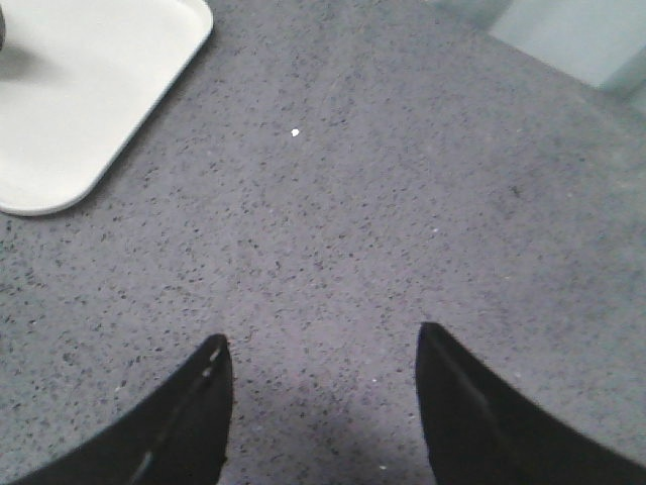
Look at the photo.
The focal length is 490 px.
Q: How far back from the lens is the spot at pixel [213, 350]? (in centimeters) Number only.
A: 10.2
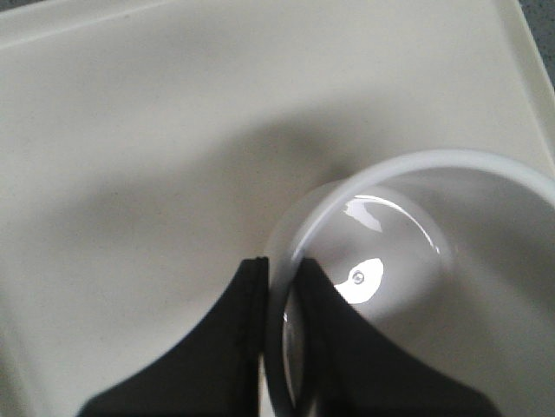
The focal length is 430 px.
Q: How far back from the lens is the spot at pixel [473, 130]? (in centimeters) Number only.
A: 22.9
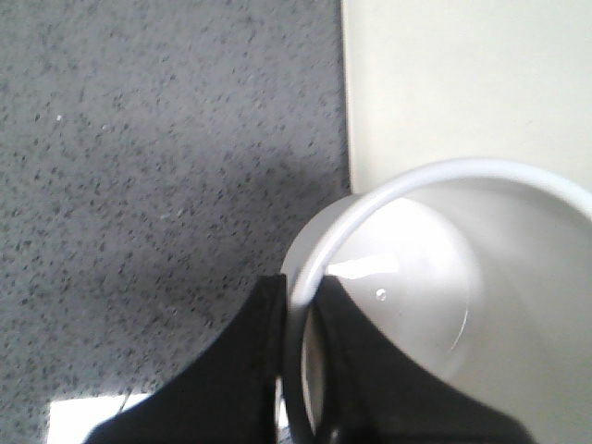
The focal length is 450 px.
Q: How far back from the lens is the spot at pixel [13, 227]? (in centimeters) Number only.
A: 24.3
